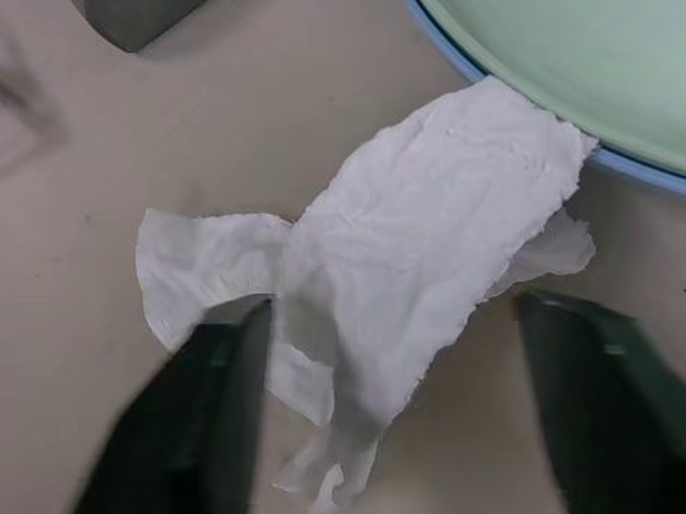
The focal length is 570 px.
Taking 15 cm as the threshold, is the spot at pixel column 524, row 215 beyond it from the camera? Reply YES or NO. NO
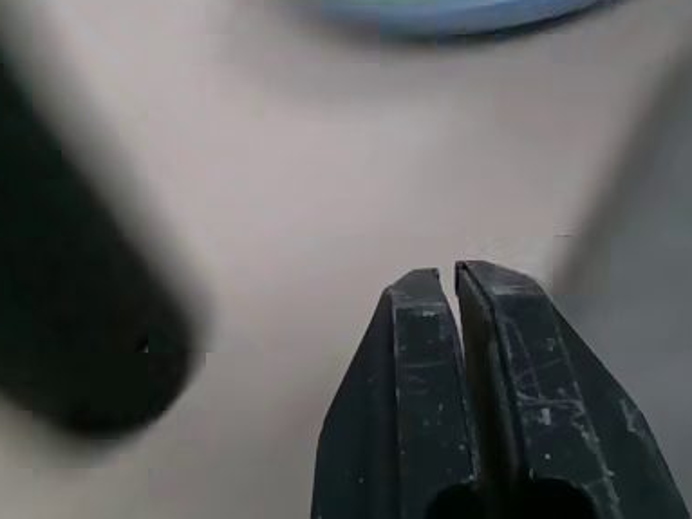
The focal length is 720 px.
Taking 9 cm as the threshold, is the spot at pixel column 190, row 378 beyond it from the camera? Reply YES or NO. YES
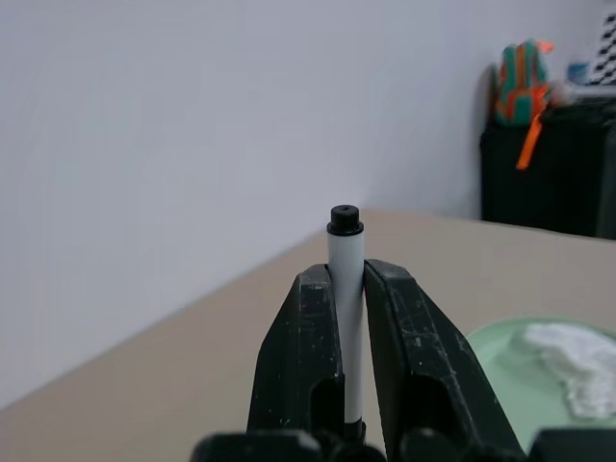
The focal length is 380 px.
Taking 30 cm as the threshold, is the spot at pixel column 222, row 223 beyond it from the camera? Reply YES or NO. YES
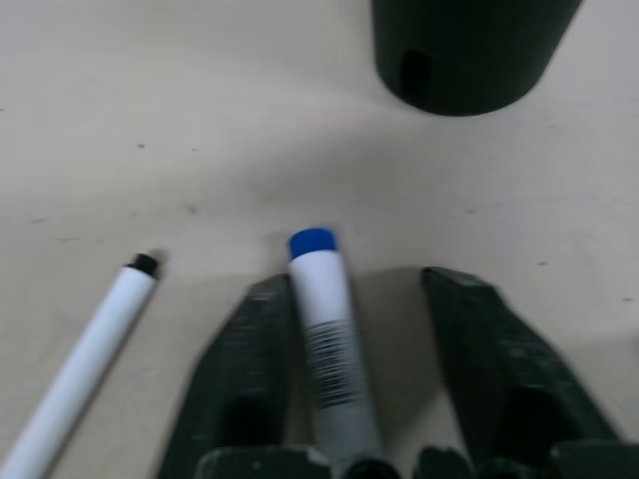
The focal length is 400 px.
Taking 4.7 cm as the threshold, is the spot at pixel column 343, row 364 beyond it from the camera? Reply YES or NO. YES
